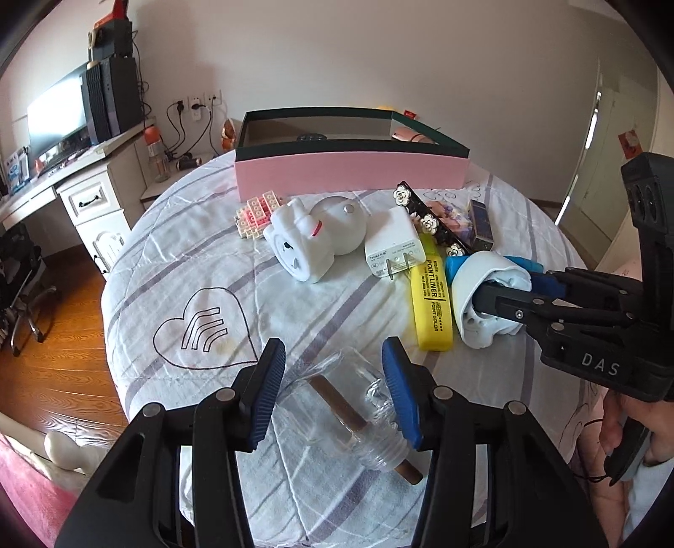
the surface at column 355, row 86 depth (from camera) (millimetres)	1078
the surface at column 291, row 71 camera depth (millimetres)	959
further back: the surface at column 527, row 283 or the surface at column 402, row 86	surface at column 402, row 86
